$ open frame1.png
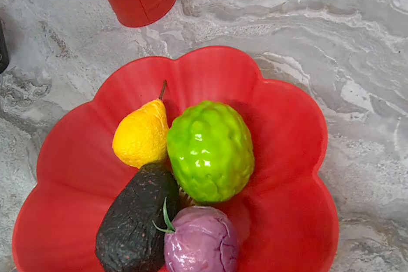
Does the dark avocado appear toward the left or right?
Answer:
left
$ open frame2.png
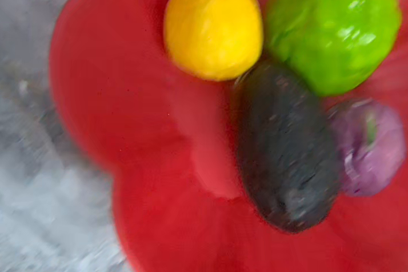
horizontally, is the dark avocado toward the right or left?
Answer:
right
